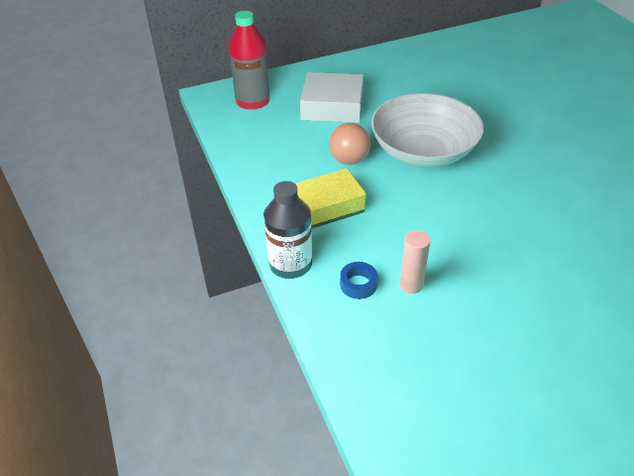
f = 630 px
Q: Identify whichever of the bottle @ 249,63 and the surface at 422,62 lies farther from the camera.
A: As for the bottle @ 249,63 and the surface at 422,62, the farther away is the surface at 422,62.
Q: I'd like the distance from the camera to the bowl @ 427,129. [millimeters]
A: The distance between the lens and the bowl @ 427,129 is 1069 mm.
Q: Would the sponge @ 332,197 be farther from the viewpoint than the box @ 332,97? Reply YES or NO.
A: NO
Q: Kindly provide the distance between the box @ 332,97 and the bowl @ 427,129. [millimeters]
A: distance from the box @ 332,97 to the bowl @ 427,129 is roughly 172 mm
